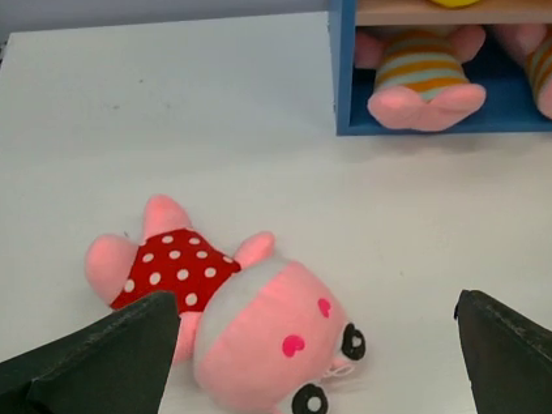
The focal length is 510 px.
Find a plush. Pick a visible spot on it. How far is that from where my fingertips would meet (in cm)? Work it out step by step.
Where the fingertips would meet: at (317, 298), depth ≈ 14.9 cm
Plush: at (265, 332), depth ≈ 32.5 cm
Forward = object depth - fingertip depth = 32.5 - 14.9 = 17.6 cm
Right of the fingertips ≈ -4.0 cm
Down from the fingertips ≈ 4.1 cm
Total distance = sqrt(forward^2 + right^2 + down^2) = sqrt(17.6^2 + (-4.0)^2 + 4.1^2) = 18.5 cm
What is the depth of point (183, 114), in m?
0.519
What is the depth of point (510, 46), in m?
0.511
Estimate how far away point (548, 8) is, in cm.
39.5
